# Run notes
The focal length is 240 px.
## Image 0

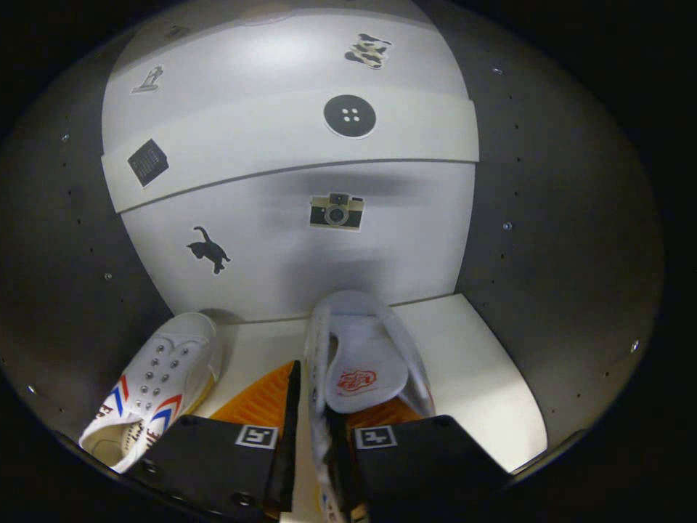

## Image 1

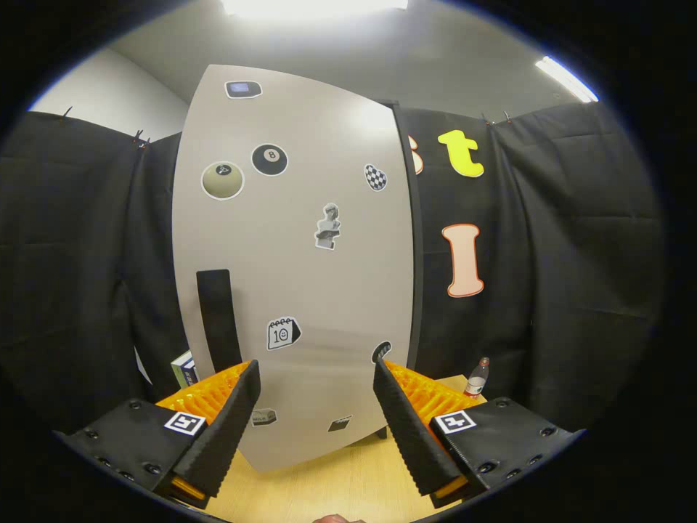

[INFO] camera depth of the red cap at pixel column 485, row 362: 57.3 cm
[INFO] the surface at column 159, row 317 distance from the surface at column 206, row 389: 73.9 cm
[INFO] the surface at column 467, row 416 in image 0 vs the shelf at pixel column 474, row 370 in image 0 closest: the surface at column 467, row 416 in image 0
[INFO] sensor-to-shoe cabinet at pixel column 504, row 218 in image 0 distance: 16.5 cm
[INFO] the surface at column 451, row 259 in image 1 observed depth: 85.6 cm
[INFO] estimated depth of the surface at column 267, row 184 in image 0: 16.3 cm
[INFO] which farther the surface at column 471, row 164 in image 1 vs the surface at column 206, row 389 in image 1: the surface at column 471, row 164 in image 1
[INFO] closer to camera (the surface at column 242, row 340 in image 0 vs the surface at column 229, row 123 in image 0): the surface at column 229, row 123 in image 0
